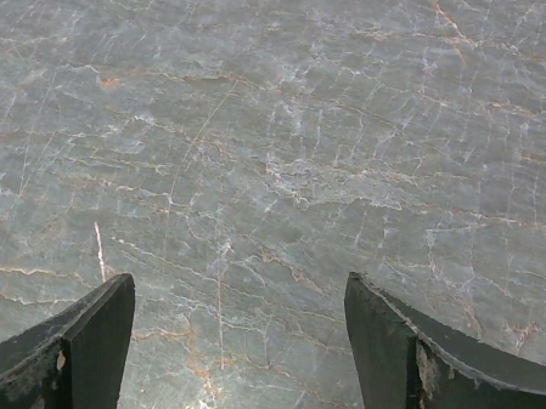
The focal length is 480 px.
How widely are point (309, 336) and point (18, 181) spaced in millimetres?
258

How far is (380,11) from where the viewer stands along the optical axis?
397 millimetres

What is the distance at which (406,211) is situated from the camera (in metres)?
0.312

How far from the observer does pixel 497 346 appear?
0.876ft

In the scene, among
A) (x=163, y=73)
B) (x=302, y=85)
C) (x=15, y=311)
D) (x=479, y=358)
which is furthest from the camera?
(x=163, y=73)

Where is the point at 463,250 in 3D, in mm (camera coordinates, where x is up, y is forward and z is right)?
(-28, 295, 116)

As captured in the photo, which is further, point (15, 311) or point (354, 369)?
point (15, 311)

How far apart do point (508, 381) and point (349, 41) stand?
35.3cm

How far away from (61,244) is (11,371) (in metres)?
0.282

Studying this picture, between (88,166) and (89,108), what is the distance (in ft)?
0.193

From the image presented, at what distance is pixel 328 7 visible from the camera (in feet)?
1.334

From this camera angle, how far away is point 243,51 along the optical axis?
1.301ft

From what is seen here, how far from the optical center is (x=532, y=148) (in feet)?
1.056

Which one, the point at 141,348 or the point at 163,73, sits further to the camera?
the point at 163,73

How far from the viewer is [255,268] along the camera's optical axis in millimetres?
307

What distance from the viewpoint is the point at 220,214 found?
0.329 meters

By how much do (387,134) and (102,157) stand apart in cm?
21.4

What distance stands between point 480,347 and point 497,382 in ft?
0.076

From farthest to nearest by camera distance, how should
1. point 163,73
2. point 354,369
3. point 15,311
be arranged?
point 163,73, point 15,311, point 354,369

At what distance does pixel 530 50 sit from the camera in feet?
1.178

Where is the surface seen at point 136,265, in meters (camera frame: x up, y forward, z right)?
(-0.042, 0.319, -0.093)

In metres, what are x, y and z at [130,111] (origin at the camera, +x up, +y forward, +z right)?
(0.076, 0.384, -0.116)

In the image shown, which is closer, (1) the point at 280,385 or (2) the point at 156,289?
(1) the point at 280,385
